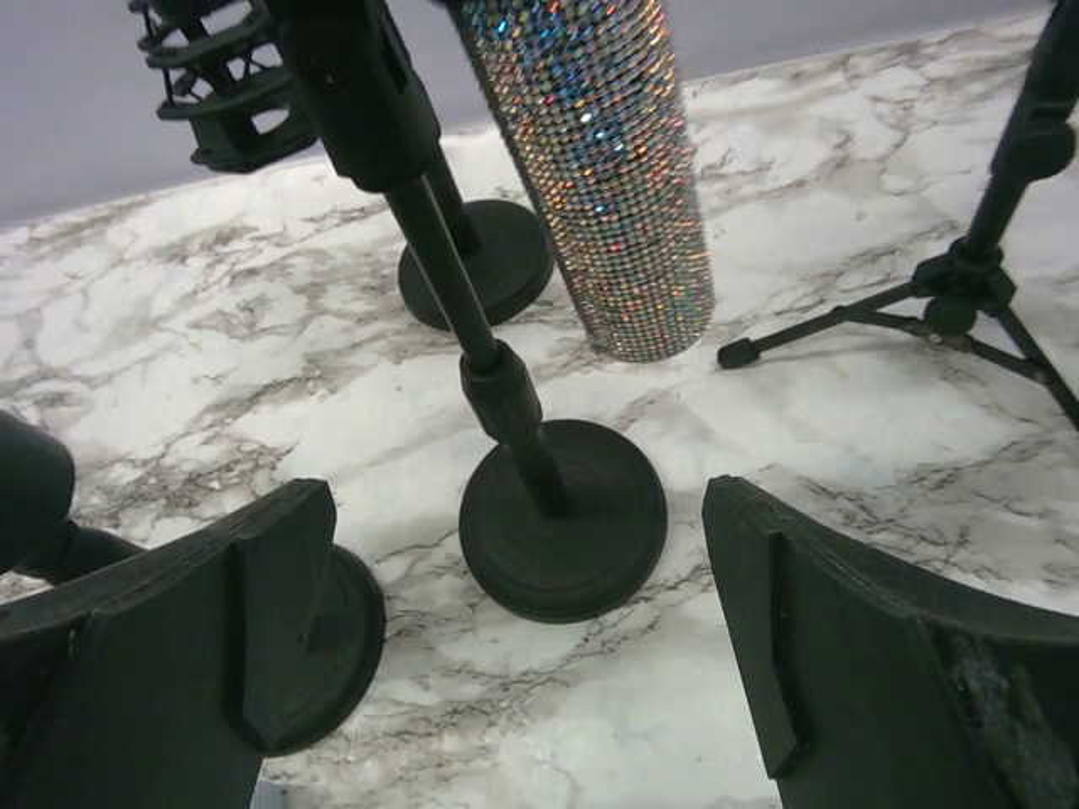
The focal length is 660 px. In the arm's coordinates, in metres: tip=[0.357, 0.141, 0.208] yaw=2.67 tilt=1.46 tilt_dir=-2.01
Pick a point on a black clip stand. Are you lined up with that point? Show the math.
Black clip stand: pixel (563, 509)
Going straight down, the gripper lands at: (625, 675)
Gap right in the picture ~ -0.023 m
Gap up in the picture ~ 0.077 m
Picture right, in the arm's axes = (cos(yaw), sin(yaw)) = (cos(2.67), sin(2.67)) = (-0.891, 0.454)
Picture up, in the arm's axes = (-sin(yaw), cos(yaw)) = (-0.454, -0.891)
Move = gap right * picture right + gap up * picture up = -0.023 * (-0.891, 0.454) + 0.077 * (-0.454, -0.891) = (-0.014, -0.079) m
New position = tip + move = (0.357, 0.141) + (-0.014, -0.079) = (0.343, 0.062) m
Distance to move = sqrt((-0.014)**2 + (-0.079)**2) = 0.080 m
Lined up (within 0.02 m)? 0.080 >= 0.02, so no
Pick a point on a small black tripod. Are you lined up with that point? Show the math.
Small black tripod: pixel (965, 282)
Going straight down, the gripper lands at: (625, 675)
Gap right in the picture ~ 0.176 m
Gap up in the picture ~ 0.149 m
Picture right, in the arm's axes = (cos(yaw), sin(yaw)) = (cos(2.67), sin(2.67)) = (-0.891, 0.454)
Picture up, in the arm's axes = (-sin(yaw), cos(yaw)) = (-0.454, -0.891)
Move = gap right * picture right + gap up * picture up = 0.176 * (-0.891, 0.454) + 0.149 * (-0.454, -0.891) = (-0.224, -0.053) m
New position = tip + move = (0.357, 0.141) + (-0.224, -0.053) = (0.133, 0.088) m
Distance to move = sqrt((-0.224)**2 + (-0.053)**2) = 0.230 m
Lined up (within 0.02 m)? 0.230 >= 0.02, so no
